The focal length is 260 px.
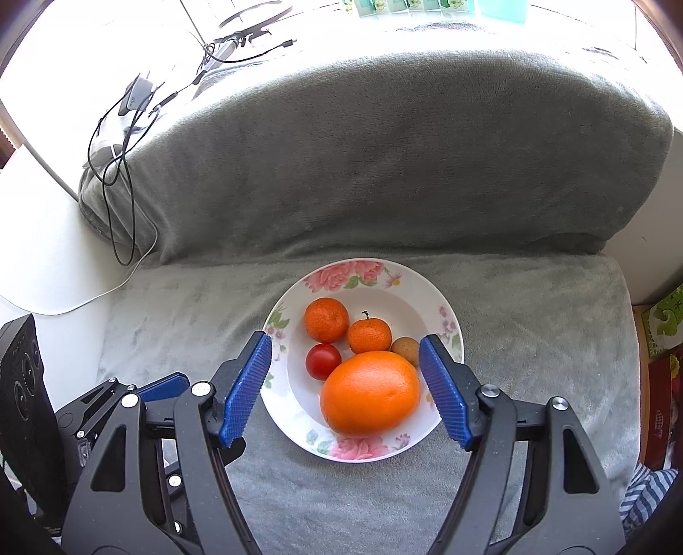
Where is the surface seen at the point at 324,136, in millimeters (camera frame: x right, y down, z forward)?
(-14, -100, 179)

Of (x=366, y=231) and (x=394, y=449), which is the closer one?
(x=394, y=449)

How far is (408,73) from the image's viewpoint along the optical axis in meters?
0.124

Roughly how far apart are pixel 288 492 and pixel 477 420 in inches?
8.77

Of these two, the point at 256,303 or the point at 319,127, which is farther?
the point at 256,303

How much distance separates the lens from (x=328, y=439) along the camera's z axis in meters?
0.182

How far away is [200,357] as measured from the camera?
0.277 meters

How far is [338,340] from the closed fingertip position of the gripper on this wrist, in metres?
0.111

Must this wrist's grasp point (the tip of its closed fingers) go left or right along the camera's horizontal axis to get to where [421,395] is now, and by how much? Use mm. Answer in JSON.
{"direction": "right", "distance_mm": 61}

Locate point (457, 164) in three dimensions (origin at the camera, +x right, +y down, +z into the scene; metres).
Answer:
(0.087, -0.080, 0.176)

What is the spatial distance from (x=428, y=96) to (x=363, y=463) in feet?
0.928

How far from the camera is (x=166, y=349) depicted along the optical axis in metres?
0.297

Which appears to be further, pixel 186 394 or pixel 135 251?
pixel 135 251

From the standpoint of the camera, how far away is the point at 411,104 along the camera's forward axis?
143 mm

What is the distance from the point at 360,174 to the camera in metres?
0.207

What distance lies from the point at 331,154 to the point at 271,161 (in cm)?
5.4

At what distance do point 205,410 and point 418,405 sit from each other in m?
0.149

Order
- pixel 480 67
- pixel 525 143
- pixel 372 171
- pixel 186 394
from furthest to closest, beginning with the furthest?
pixel 372 171, pixel 525 143, pixel 480 67, pixel 186 394

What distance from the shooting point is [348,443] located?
0.178 metres

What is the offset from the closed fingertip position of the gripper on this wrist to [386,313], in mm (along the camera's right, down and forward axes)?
(38, 3, 107)

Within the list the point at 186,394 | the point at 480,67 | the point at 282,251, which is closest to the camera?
the point at 186,394

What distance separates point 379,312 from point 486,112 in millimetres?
189

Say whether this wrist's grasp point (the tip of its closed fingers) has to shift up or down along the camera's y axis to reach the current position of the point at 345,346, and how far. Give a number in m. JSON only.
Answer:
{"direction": "down", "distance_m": 0.034}

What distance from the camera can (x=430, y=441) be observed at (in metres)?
0.177

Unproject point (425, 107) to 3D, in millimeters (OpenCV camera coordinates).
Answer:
(54, -106, 143)

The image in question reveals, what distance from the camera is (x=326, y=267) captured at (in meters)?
0.249

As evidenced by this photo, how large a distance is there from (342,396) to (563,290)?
0.232 metres
